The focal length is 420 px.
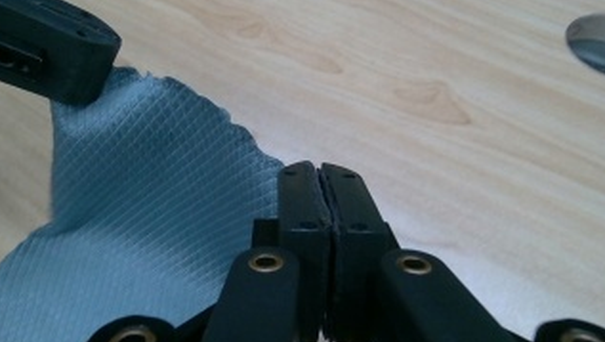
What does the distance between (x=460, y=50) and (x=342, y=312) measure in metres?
0.188

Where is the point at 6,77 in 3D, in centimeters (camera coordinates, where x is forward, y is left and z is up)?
(11.3, 8.4, 2.6)

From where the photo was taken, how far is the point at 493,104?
0.205m

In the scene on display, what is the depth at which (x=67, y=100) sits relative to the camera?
0.123m

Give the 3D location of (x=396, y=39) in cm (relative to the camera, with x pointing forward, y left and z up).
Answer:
(22.9, -5.0, 7.1)

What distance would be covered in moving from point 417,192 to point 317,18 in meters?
0.120

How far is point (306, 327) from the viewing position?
0.255 feet

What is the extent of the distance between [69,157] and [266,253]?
0.097 meters

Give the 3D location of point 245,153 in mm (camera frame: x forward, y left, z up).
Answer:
(110, 15, 4)

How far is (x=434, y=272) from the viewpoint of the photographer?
0.227 feet

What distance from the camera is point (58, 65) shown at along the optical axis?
4.55 inches

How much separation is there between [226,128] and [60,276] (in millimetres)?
99

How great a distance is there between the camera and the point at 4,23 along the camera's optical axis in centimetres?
10.5

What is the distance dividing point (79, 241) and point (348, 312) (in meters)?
0.128

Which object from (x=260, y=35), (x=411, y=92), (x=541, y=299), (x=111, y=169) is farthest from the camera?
(x=260, y=35)

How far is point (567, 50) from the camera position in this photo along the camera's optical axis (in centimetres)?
22.4

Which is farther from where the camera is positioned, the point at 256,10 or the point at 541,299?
the point at 256,10

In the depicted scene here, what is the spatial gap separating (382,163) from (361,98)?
0.039 meters

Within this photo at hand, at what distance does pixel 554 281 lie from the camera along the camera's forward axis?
159mm

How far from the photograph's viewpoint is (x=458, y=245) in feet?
0.546

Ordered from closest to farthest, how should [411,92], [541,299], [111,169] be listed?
1. [111,169]
2. [541,299]
3. [411,92]

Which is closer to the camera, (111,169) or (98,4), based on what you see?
(111,169)
